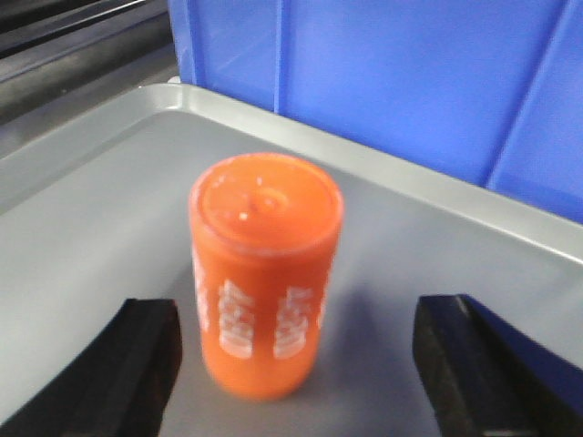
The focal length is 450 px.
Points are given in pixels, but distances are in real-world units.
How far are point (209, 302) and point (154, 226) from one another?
10.2 centimetres

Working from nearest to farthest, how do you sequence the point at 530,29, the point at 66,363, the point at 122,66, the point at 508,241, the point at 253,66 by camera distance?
1. the point at 66,363
2. the point at 530,29
3. the point at 508,241
4. the point at 253,66
5. the point at 122,66

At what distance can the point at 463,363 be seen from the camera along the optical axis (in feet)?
0.274

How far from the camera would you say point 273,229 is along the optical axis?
0.418 feet

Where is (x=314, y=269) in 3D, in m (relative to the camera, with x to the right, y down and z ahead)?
(0.007, 0.019, 0.130)

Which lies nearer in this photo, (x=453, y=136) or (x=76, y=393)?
(x=76, y=393)

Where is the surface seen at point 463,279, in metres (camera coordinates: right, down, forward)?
(0.083, 0.037, 0.219)

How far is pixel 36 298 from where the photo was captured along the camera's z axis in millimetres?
199

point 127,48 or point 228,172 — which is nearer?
point 228,172

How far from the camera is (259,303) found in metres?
0.133

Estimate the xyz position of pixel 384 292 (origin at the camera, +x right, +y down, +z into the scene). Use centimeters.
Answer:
(4.4, 4.2, 21.1)

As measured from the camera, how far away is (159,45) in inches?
15.47

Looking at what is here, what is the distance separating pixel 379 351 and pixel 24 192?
20.0cm

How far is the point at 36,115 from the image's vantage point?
312 mm

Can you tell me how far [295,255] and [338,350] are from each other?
0.270 ft

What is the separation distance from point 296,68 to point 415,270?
0.141 m

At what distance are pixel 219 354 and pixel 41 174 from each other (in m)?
0.162

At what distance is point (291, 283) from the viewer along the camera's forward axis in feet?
0.424

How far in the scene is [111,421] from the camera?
2.69 inches

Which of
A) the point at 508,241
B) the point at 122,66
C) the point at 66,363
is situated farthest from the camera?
the point at 122,66

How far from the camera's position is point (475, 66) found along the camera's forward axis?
22.3cm

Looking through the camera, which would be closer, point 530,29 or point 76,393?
point 76,393

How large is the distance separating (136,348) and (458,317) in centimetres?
6.6
